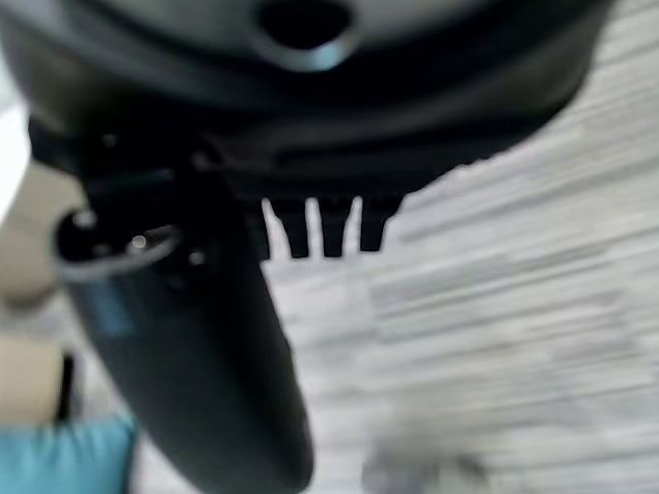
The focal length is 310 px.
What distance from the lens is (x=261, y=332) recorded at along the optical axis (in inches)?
2.72

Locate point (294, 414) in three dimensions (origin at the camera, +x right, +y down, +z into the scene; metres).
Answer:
(-0.009, 0.043, 0.079)

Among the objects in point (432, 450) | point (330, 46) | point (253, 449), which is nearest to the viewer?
point (330, 46)

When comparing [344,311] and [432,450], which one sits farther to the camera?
[344,311]

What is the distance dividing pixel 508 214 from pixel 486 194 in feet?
0.18

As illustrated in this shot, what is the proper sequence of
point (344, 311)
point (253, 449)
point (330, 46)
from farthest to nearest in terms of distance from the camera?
point (344, 311)
point (253, 449)
point (330, 46)

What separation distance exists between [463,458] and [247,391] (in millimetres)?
529

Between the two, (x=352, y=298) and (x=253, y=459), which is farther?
(x=352, y=298)

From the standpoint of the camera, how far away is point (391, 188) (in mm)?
80

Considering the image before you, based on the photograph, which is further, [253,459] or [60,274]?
[253,459]

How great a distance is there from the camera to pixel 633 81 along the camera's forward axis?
0.55 metres

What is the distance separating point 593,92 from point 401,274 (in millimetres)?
473

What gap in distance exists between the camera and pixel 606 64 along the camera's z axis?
576 mm

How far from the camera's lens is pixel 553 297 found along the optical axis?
19.45 inches

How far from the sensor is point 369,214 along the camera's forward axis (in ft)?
0.45

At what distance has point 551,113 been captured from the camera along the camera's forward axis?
63mm

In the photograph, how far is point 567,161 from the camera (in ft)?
1.81

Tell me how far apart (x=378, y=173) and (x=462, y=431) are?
533 mm

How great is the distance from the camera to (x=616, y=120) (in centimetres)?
54.1

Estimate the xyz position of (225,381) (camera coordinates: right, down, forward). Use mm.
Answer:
(-21, 28, 63)

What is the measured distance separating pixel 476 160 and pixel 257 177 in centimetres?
4.8

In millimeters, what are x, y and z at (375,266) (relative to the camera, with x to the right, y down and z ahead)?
(91, 38, 619)

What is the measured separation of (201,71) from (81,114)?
0.02 meters
